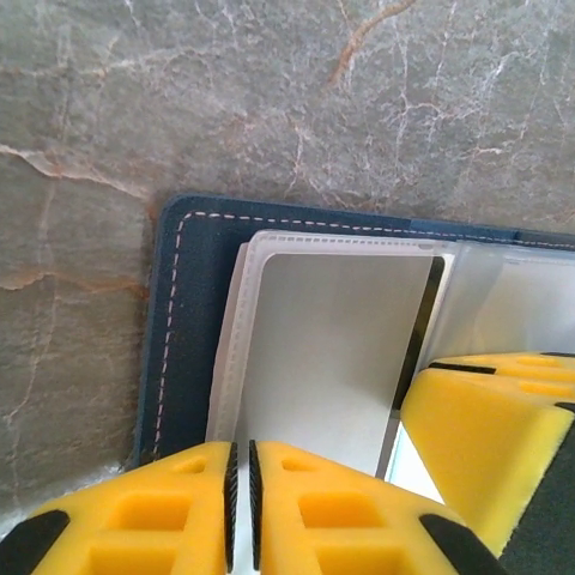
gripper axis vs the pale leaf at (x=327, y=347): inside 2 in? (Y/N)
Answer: Y
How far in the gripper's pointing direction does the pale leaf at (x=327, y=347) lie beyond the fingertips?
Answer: 2.1 cm
